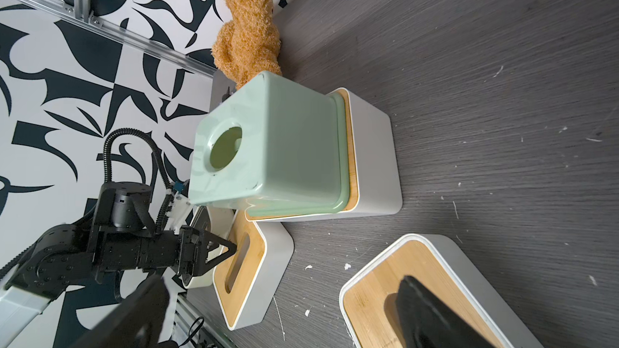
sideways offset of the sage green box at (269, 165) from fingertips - Left: 1.4 centimeters
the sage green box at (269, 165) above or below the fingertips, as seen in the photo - Above
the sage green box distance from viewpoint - 20.1 centimeters
